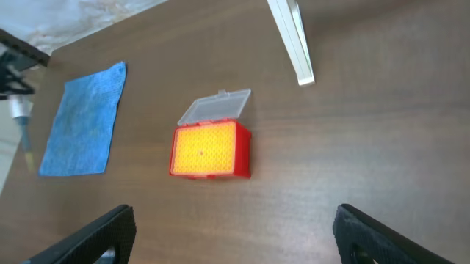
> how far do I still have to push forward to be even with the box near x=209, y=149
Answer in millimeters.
Estimated 242 mm.
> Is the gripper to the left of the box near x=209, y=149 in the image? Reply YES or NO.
NO.
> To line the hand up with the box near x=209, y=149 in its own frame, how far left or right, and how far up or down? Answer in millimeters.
It's 42 mm to the left and 125 mm down.
